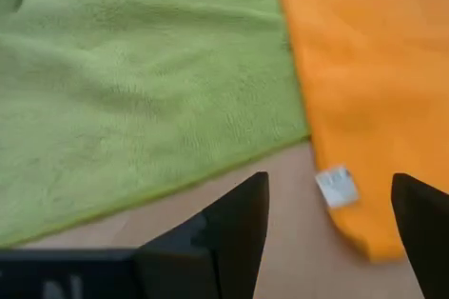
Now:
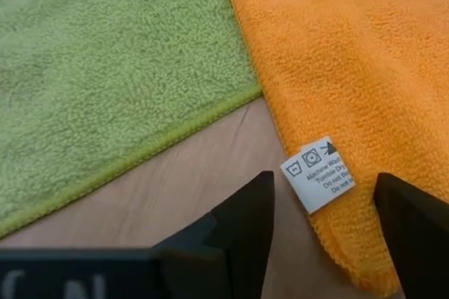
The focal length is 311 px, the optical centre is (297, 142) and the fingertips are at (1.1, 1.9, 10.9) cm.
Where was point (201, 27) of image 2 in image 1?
[277, 87]
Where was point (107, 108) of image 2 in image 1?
[216, 132]
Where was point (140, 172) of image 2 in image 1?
[232, 175]
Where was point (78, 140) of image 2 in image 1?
[197, 149]
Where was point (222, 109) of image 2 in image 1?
[286, 143]
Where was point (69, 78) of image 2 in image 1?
[194, 110]
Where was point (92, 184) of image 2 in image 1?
[204, 177]
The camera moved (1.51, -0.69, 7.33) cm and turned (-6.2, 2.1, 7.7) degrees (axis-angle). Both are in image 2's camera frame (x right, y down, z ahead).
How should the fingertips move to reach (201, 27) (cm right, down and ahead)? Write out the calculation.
In image 1: (277, 87)
Lens distortion: small
Without the rotation = (277, 87) rotated by (6.2, -2.1, -7.7) degrees = (255, 55)
Disparity in x = 255 - 201 = 54 px
Pixels from centre = 255 - 297 = -42 px
Depth = (focal length * move right - pixels from centre * move ahead) / disparity = (311 * 1.51 - (-42) * 7.33) / 54 = (469.61 - (-307.86)) / 54 = 777.47 / 54 = 14.4 cm
Right of the camera = (x - centre x) * depth / focal length = (201 - 297) * 14.4 / 311 = -4.4 cm
Down from the camera = (y - centre y) * depth / focal length = (27 - 142) * 14.4 / 311 = -5.3 cm
From the fingertips = (right, down, depth) - fingertips = (-4.4, -5.3, 14.4) - (1.1, 1.9, 10.9) = (-5.5, -7.2, 3.5) cm
Between the fingers? no
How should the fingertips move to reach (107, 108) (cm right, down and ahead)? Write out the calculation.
In image 1: (216, 132)
Lens distortion: small
Without the rotation = (216, 132) rotated by (6.2, -2.1, -7.7) degrees = (200, 110)
Disparity in x = 200 - 107 = 93 px
Pixels from centre = 200 - 297 = -97 px
Depth = (focal length * move right - pixels from centre * move ahead) / disparity = (311 * 1.51 - (-97) * 7.33) / 93 = (469.61 - (-711.01)) / 93 = 1180.62 / 93 = 12.7 cm
Right of the camera = (x - centre x) * depth / focal length = (107 - 297) * 12.7 / 311 = -7.8 cm
Down from the camera = (y - centre y) * depth / focal length = (108 - 142) * 12.7 / 311 = -1.4 cm
From the fingertips = (right, down, depth) - fingertips = (-7.8, -1.4, 12.7) - (1.1, 1.9, 10.9) = (-8.9, -3.3, 1.8) cm
Between the fingers? no
